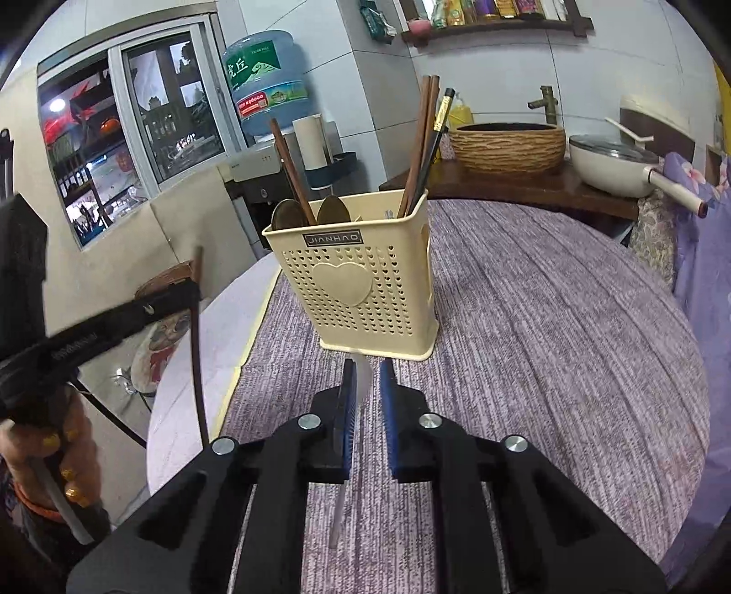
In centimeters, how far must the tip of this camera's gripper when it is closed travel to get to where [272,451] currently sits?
6.8

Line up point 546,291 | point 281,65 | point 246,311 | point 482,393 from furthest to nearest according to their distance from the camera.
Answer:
point 281,65 → point 246,311 → point 546,291 → point 482,393

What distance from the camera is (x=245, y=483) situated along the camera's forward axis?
66 millimetres

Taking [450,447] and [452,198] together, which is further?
[452,198]

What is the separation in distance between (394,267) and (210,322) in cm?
37.3

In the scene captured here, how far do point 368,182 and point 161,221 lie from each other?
76.0 centimetres

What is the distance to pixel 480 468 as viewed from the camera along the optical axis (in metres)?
0.067

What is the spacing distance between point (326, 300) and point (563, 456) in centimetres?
25.8

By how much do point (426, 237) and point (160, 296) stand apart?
20.6cm

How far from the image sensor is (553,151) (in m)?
0.563

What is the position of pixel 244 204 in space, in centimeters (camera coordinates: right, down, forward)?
(-48.5, -36.2, 100.5)

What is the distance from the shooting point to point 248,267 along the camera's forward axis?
1.082 m

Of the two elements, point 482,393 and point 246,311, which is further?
point 246,311

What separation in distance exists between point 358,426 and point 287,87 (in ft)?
3.106

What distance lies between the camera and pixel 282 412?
263 millimetres

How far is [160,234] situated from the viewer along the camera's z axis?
30.03 inches

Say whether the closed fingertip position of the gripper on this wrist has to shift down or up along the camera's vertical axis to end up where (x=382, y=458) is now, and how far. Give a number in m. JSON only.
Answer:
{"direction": "down", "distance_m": 0.097}

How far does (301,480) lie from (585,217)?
79.6cm

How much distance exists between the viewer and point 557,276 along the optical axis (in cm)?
31.8

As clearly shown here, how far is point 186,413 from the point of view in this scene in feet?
0.916

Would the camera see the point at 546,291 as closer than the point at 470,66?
Yes

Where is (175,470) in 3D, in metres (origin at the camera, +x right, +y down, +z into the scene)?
(-0.211, 0.194, 0.212)

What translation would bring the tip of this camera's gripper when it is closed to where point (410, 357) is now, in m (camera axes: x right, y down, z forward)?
(0.044, 0.027, 0.151)

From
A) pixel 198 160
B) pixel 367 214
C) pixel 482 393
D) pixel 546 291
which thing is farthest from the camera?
pixel 198 160

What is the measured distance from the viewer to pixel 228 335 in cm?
39.2

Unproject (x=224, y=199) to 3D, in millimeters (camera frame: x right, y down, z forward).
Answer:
(-544, -366, 938)

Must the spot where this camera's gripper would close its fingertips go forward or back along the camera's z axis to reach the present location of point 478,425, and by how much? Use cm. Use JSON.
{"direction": "forward", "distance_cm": 7.5}
